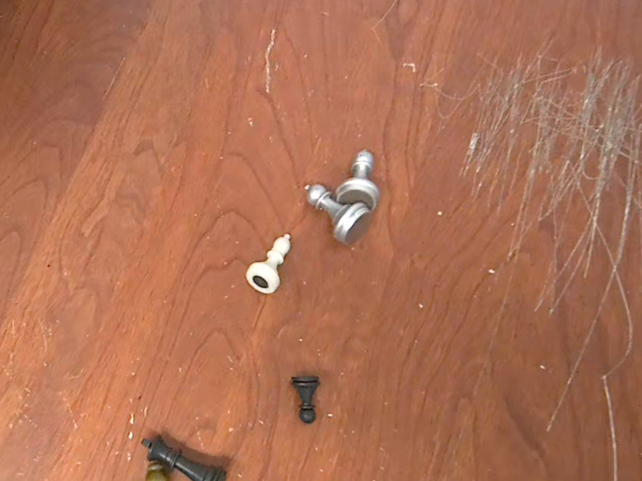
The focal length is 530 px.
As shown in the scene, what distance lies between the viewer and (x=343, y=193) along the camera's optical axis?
0.34 metres

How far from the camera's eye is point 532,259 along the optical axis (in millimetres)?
363

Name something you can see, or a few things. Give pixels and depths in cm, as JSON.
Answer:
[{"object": "black pawn", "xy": [306, 395], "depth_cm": 29.5}, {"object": "white pawn", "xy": [270, 264], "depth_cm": 31.6}]

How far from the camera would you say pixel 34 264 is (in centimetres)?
29.7

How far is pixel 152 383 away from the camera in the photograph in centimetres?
28.7

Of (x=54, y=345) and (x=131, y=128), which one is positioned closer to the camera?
(x=54, y=345)

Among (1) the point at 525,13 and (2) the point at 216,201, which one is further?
(1) the point at 525,13

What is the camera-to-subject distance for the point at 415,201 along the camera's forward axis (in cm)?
36.4

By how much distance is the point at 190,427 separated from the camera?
28.2 cm

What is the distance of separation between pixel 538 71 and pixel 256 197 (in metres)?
0.21

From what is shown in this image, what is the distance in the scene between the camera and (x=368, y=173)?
35.7cm

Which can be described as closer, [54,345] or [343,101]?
[54,345]

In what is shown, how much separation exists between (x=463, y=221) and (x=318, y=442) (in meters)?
0.16

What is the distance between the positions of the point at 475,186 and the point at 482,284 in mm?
61

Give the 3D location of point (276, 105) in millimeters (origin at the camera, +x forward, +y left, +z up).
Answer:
(376, 34, 86)

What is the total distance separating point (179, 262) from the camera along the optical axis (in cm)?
31.8

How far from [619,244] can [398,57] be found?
174 mm

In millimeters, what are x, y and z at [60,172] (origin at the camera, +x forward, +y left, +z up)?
(324, 172, 44)
